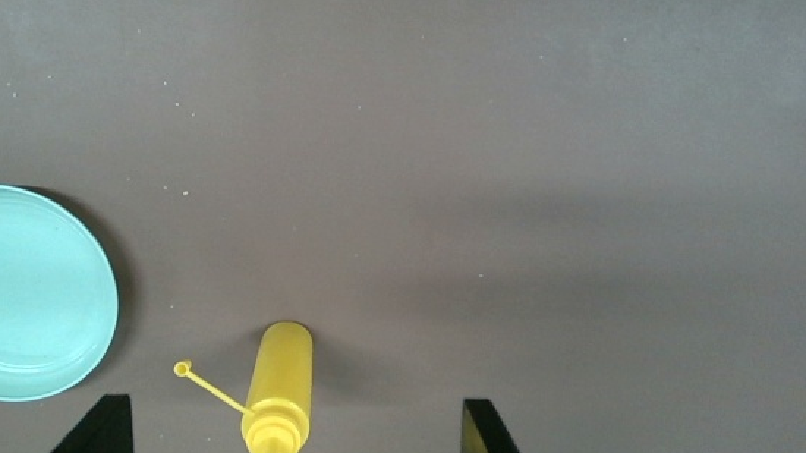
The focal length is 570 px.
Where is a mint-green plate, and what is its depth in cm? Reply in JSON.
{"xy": [0, 286], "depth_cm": 50.7}
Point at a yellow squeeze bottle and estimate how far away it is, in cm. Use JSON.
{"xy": [276, 411], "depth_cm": 38.6}
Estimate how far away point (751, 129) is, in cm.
49.4
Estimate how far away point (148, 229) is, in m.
0.504
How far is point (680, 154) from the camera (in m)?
0.498
